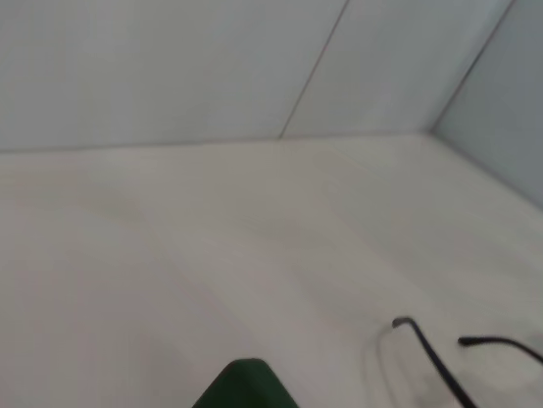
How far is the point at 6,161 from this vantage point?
1.433ft

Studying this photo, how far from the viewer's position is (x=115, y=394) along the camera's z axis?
0.310m

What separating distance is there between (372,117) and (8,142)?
1.628ft

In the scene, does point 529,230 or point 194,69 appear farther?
point 529,230

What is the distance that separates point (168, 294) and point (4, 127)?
16.6 cm

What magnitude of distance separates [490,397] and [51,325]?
12.35 inches

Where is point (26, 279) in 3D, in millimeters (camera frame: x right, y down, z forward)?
(-144, 44, 351)

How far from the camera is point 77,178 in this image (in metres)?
0.459

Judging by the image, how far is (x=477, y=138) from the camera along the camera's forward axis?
2.943 feet

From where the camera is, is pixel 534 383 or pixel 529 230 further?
pixel 529 230

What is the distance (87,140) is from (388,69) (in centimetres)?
40.7

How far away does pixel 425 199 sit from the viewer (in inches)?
29.15

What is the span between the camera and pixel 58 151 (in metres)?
0.474

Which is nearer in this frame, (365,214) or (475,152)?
(365,214)

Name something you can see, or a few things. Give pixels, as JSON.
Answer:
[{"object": "glasses", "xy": [443, 369]}, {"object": "case", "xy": [245, 397]}]

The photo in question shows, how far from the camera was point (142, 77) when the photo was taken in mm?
465

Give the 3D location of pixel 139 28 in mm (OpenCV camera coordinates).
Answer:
(-94, -126, 426)

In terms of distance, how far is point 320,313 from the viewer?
1.458ft
